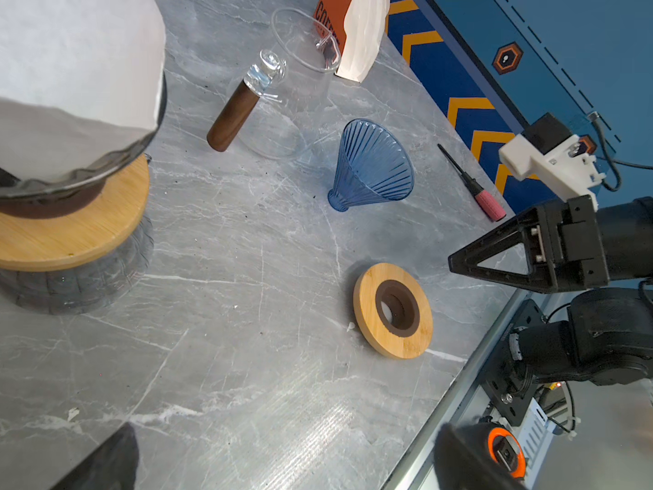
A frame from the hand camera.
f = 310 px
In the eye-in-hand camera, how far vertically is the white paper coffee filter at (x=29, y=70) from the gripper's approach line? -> up by 9.9 centimetres
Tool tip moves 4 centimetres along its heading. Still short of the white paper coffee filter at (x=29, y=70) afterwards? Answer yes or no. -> yes
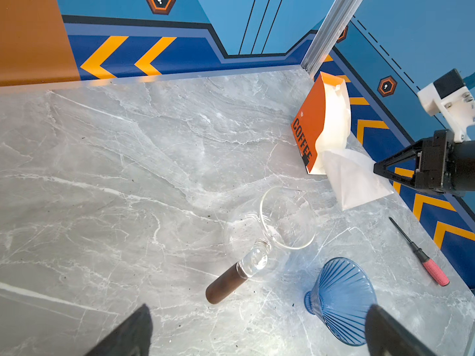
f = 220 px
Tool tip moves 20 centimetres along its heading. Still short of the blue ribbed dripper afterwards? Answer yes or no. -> no
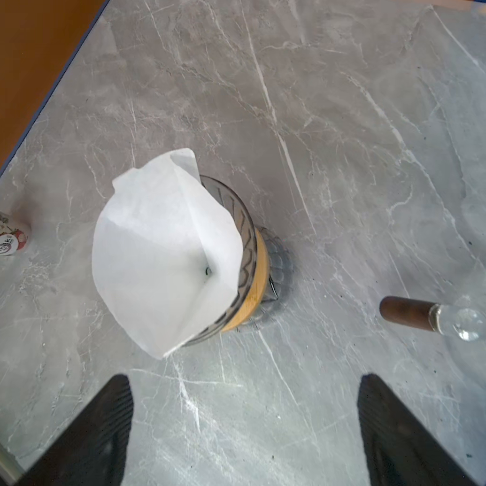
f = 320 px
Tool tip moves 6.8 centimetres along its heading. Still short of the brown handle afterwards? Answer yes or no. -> yes
